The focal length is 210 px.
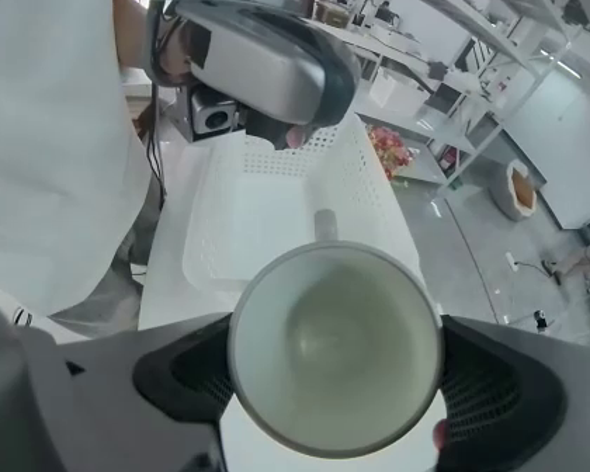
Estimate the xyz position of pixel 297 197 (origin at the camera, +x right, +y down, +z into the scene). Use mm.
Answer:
(4, -97, 530)

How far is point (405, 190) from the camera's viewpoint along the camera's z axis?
6.219 ft

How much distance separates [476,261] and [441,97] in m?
3.463

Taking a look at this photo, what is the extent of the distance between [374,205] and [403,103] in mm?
1350

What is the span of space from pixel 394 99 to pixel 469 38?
10.577 ft

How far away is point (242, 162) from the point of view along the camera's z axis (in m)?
0.497

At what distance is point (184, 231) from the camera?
432 mm

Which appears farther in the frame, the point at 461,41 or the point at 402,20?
the point at 402,20

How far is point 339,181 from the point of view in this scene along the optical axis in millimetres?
441

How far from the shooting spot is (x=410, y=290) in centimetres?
7.1

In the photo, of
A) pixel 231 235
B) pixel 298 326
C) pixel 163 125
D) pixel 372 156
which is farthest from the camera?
pixel 163 125

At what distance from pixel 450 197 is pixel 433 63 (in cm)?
161.8

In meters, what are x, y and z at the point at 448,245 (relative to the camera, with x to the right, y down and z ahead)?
(1.419, 0.117, 1.653)

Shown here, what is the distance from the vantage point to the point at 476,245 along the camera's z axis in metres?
1.697

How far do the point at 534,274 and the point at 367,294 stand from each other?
10.791ft

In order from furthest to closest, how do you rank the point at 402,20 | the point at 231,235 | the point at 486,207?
the point at 402,20
the point at 486,207
the point at 231,235

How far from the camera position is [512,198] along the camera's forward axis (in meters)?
1.843

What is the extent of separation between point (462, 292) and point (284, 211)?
1.790 m

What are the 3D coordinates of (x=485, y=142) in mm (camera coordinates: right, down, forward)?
(1646, -807, 1275)

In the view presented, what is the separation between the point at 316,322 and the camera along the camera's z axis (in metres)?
0.087

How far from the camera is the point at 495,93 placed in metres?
0.944

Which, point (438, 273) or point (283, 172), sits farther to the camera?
point (438, 273)

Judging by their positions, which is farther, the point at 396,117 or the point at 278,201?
the point at 396,117
